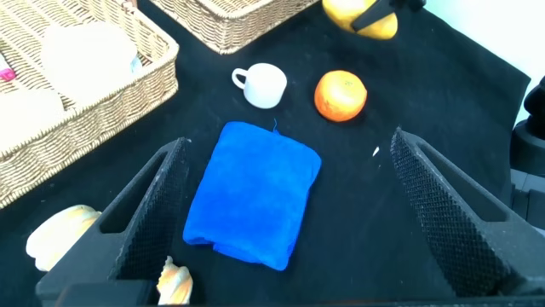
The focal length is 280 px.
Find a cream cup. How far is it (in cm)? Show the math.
Pixel: (265, 85)
Endpoints: (247, 69), (279, 101)
Span in pixels = √((279 - 247)² + (101 - 69)²) = 45 px
Physical span ≈ 6.2 cm
Distance = focal length · physical span / span in pixels = 280 · 6.2 / 45 = 38.6 cm
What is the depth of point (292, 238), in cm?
27.5
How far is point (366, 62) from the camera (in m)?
0.511
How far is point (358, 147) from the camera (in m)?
0.399
